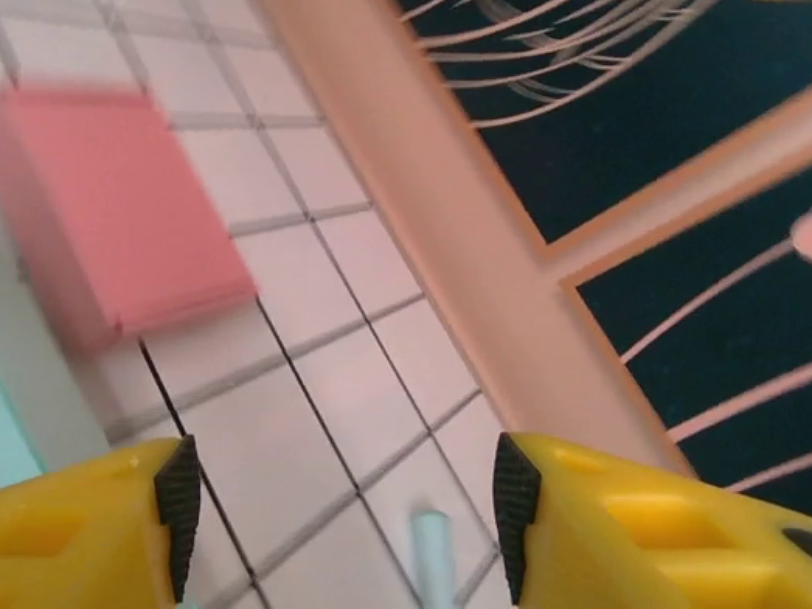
To be in line with the pink box near (118, 232), the fingertips should slide 118 mm to the left.
From where the picture was taken, the pink box near (118, 232) is about 329 mm away.
